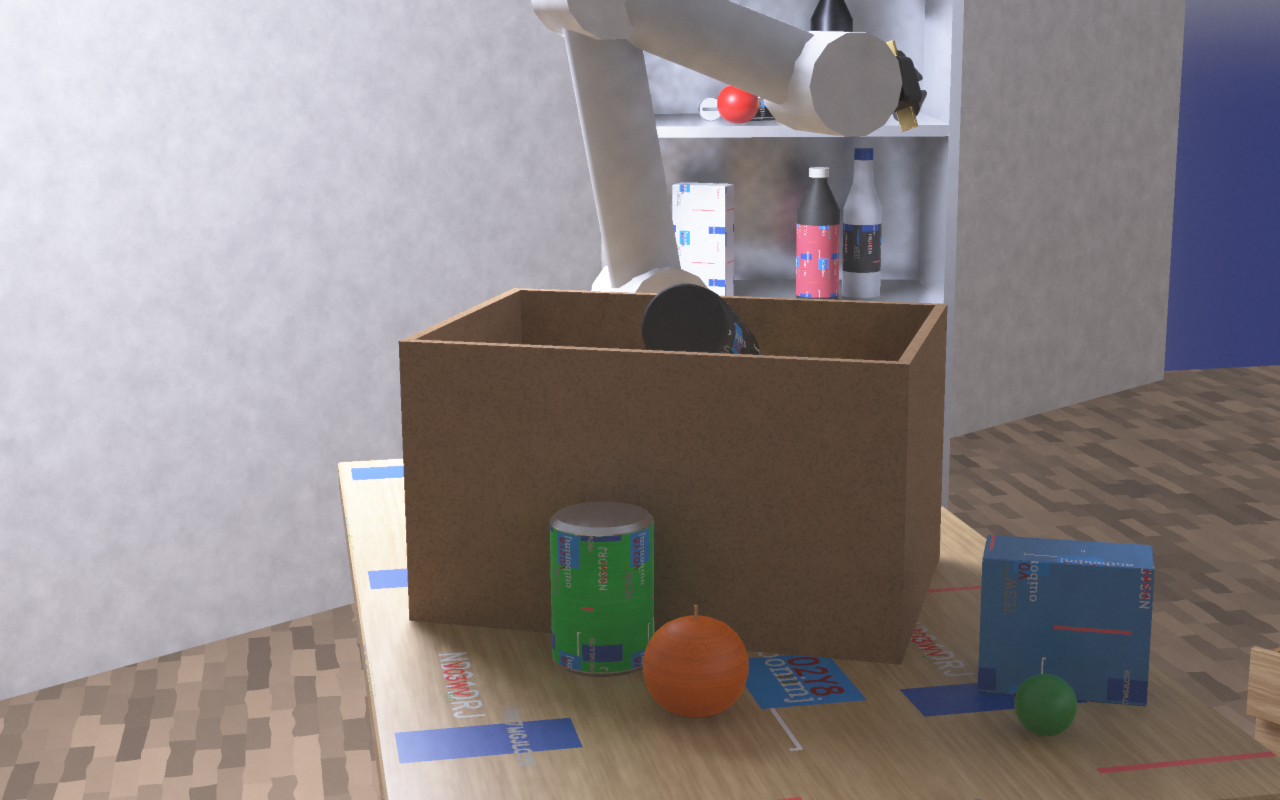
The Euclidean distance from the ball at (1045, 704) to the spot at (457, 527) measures forty-six centimetres.
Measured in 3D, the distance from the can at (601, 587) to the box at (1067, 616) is thirty-two centimetres.
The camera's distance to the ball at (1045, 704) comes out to one hundred twelve centimetres.
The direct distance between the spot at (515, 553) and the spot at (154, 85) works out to two hundred thirty-seven centimetres.
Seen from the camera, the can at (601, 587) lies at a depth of one hundred twenty-three centimetres.
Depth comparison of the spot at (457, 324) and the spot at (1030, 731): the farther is the spot at (457, 324).
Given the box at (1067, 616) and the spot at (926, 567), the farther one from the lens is the spot at (926, 567).
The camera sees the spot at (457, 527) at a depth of one hundred thirty-four centimetres.
